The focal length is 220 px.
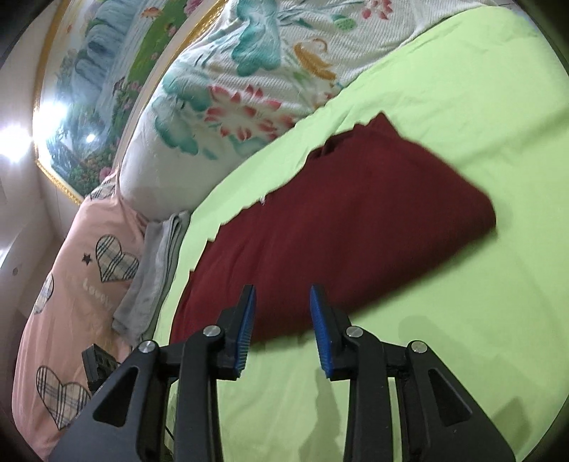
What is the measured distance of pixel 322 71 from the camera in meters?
0.393

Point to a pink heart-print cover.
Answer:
(71, 285)

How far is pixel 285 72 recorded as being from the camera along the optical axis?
0.412 m

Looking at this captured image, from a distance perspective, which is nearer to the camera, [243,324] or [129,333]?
[243,324]

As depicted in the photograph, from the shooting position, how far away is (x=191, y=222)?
0.699 metres

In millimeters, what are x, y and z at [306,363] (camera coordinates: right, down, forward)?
(22, 114, 171)

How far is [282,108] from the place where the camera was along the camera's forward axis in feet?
1.530

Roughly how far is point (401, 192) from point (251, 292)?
5.58 inches

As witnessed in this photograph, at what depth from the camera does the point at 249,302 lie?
10.1 cm

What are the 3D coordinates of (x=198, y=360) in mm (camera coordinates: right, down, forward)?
(-28, 42, 61)

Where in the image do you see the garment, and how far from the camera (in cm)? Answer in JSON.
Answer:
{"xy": [356, 227], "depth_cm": 18.0}

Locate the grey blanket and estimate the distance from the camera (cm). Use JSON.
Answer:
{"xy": [157, 270], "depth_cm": 63.5}

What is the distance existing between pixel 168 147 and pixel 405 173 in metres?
0.640

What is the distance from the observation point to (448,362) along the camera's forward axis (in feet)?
0.268

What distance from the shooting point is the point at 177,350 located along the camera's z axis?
6.9 cm

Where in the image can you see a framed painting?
[89,107]

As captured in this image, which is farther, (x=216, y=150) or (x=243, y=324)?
(x=216, y=150)

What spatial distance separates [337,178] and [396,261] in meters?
0.131

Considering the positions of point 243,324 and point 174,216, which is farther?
point 174,216

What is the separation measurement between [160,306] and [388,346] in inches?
26.41

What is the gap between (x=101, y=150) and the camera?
2.753 feet
